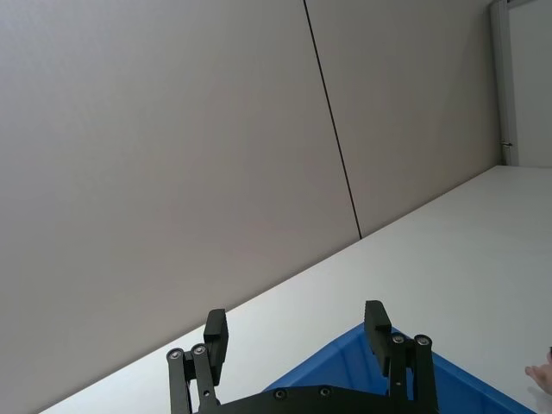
Point (161, 32) is how far from the camera? Measure in mm. Roughly is fine.
Answer:
433
How much is the distance from point (334, 292) to point (161, 32)? Measure in mm. Roughly is fine.
Answer:
428
Point (153, 366) or point (511, 136), which one's closer?
Answer:
point (153, 366)
